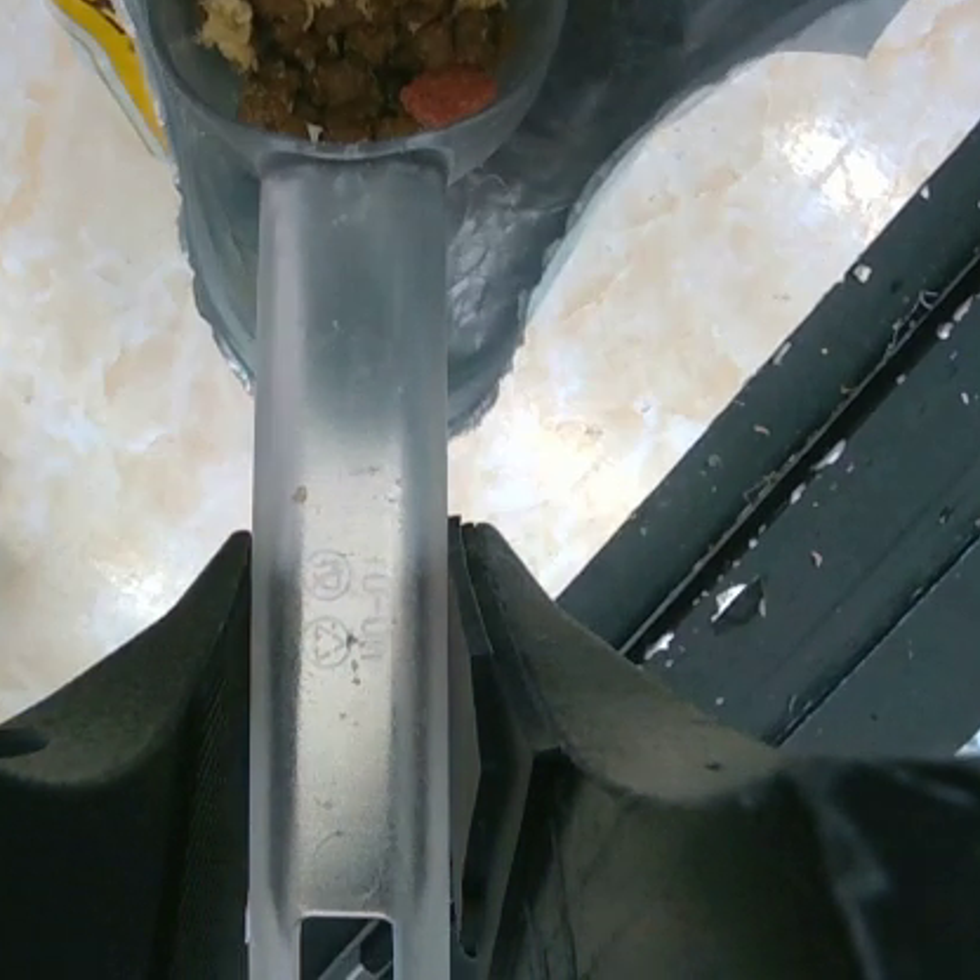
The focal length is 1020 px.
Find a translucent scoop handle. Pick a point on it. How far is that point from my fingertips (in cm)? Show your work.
Where the fingertips would meet: at (367, 547), depth ≈ 14.9 cm
Translucent scoop handle: at (347, 792), depth ≈ 11.9 cm
Ahead = object depth - fingertip depth = 11.9 - 14.9 = -3.0 cm
Right of the fingertips ≈ -0.2 cm
Down from the fingertips ≈ 2.5 cm
Distance = √(ahead² + right² + down²) = √((-3.0)² + (-0.2)² + 2.5²) = 3.9 cm
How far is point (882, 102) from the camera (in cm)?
34.8
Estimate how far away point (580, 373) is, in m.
0.367
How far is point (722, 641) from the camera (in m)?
0.383
